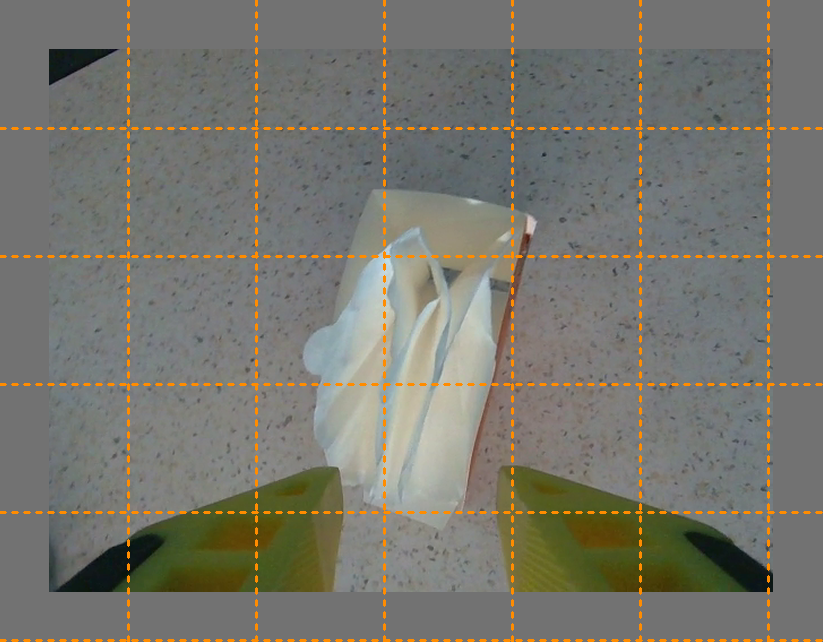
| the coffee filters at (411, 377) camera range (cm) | 13.5 |
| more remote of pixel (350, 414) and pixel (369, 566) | pixel (369, 566) |
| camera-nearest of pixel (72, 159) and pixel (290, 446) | pixel (290, 446) |
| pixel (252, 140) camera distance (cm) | 27.8 |
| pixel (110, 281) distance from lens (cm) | 27.9 |
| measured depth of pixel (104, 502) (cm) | 25.9 |
